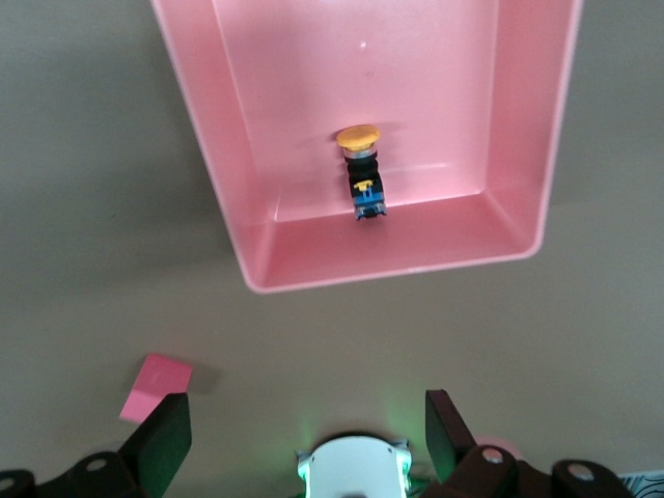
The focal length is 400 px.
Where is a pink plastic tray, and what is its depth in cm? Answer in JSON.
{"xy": [460, 80], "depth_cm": 33.8}
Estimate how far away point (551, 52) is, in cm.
25.6
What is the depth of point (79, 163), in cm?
37.2
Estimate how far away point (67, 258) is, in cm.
43.1
